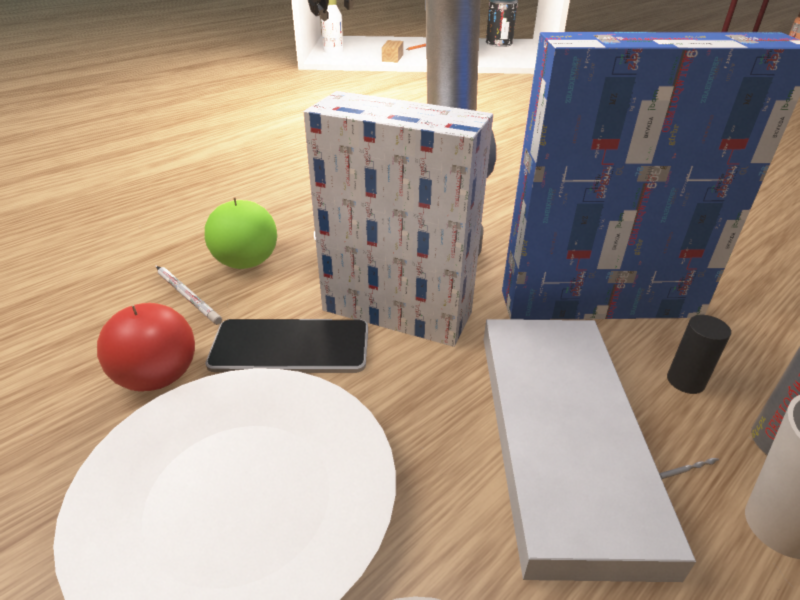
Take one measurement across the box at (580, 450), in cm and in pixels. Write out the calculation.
Actual span: about 11.3 cm
Endpoints: (504, 463), (644, 440)
Span in pixels = sqrt((644 - 504)^2 + (463 - 440)^2) = 142 px
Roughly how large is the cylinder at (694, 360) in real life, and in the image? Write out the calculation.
Actual span: about 7.4 cm
Endpoints: (681, 390), (714, 317)
Span in pixels = sqrt((714 - 681)^2 + (390 - 317)^2) = 80 px
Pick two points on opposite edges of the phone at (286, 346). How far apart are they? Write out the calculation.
Actual span: about 15.4 cm
Endpoints: (212, 346), (366, 346)
Span in pixels = 366 - 212 = 154 px
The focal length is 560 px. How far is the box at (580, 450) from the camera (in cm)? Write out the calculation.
Distance from the camera = focal length * actual span / span in pixels = 560 * 11.3 / 142 = 44.6 cm
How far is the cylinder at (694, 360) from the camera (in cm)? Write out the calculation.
Distance from the camera = focal length * actual span / span in pixels = 560 * 7.4 / 80 = 51.8 cm
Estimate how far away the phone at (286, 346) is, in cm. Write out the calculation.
Distance from the camera = focal length * actual span / span in pixels = 560 * 15.4 / 154 = 56.0 cm
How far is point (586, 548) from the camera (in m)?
0.373
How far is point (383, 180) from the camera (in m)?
0.493
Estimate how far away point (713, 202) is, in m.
0.527
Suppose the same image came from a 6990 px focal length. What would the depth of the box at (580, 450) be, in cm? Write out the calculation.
Distance from the camera = focal length * actual span / span in pixels = 6990 * 11.3 / 142 = 556.2 cm
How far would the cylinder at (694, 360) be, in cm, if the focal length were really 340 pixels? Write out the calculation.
Distance from the camera = focal length * actual span / span in pixels = 340 * 7.4 / 80 = 31.4 cm
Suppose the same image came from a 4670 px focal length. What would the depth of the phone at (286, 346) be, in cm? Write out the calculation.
Distance from the camera = focal length * actual span / span in pixels = 4670 * 15.4 / 154 = 467.0 cm
